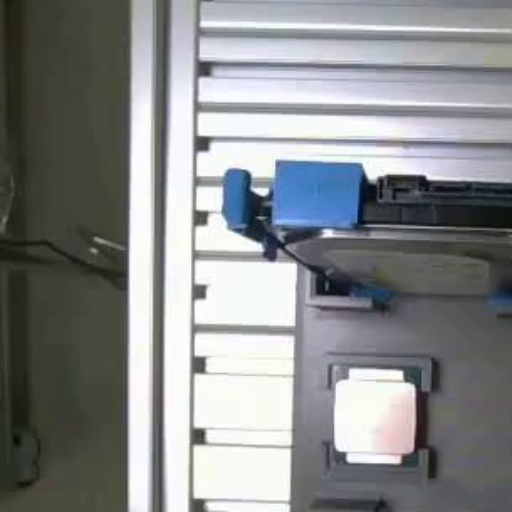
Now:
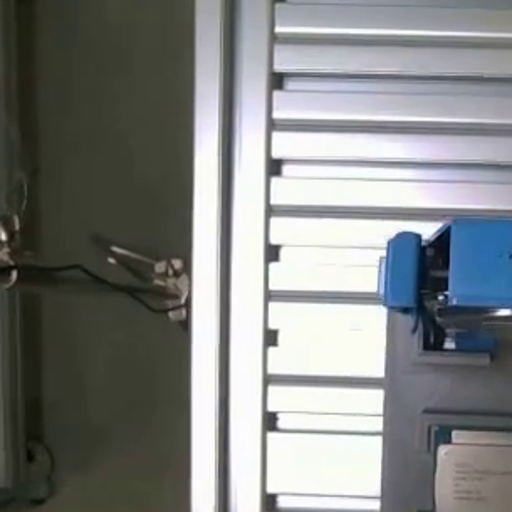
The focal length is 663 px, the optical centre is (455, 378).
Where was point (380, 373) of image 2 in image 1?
[292, 322]
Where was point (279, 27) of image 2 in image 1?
[204, 22]
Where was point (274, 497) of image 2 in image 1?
[202, 431]
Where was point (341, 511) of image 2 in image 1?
[261, 444]
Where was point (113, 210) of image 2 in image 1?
[97, 204]
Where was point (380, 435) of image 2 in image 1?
[292, 377]
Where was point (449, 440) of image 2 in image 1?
[346, 377]
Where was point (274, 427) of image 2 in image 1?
[202, 370]
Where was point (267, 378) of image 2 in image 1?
[195, 327]
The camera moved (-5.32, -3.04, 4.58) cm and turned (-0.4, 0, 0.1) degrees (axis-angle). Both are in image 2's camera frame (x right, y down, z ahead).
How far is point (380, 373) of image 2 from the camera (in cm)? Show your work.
In image 1: (292, 322)
Lens distortion: small
Without the rotation = (292, 322) rotated by (0.4, 0, -0.1) degrees = (292, 318)
Disparity in x = 292 - 380 = -88 px
Pixels from centre = 292 - 455 = -163 px
Depth = (focal length * move right - pixels from centre * move ahead) / disparity = (663 * (-5.32) - (-163) * 4.58) / (-88) = (-3527.16 - (-746.54)) / (-88) = -2780.62 / (-88) = 31.6 cm
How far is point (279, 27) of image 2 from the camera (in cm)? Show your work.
In image 1: (204, 22)
Lens distortion: too large to triangulate
Depth ≈ 30.6 cm
